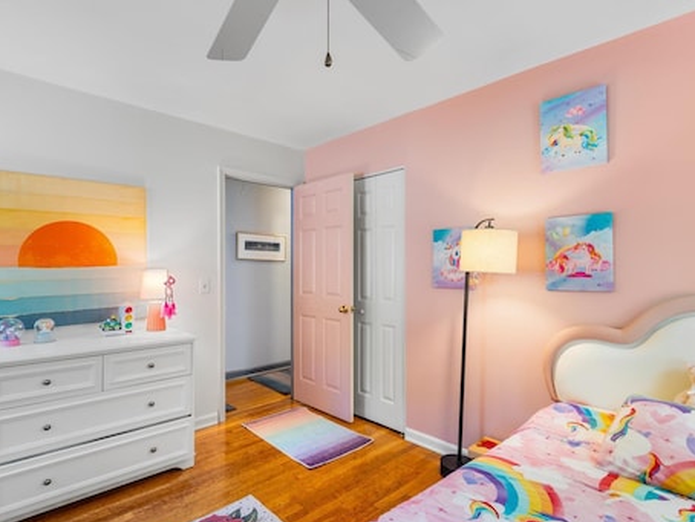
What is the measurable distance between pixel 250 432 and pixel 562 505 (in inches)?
88.8

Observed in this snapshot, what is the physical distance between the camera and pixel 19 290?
207 centimetres

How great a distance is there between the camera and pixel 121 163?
2525 millimetres

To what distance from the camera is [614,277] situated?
2041 mm

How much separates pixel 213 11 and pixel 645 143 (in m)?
2.14

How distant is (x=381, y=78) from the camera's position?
2.39 meters

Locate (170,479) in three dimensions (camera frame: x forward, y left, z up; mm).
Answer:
(2168, 1087, -1340)

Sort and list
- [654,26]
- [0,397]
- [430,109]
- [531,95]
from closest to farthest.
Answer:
[0,397]
[654,26]
[531,95]
[430,109]

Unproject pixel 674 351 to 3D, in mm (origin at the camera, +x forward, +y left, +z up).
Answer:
(1812, -1448, -410)

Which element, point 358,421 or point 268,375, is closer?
point 358,421

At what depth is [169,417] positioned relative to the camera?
2225 mm

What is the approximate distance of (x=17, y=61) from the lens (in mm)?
1989

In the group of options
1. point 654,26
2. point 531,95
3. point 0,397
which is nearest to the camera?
point 0,397

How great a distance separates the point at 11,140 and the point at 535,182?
10.2 feet

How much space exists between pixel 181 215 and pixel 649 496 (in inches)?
117

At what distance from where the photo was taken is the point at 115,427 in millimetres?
2010

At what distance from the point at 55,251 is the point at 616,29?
3325 millimetres

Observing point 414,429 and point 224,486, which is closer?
point 224,486

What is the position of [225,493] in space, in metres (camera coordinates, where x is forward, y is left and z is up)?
(2.07, 0.71, -1.34)

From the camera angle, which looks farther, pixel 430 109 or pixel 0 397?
pixel 430 109

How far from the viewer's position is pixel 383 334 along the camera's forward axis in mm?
3130

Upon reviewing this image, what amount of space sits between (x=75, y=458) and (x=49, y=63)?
220 cm

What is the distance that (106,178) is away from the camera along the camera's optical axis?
96.8 inches
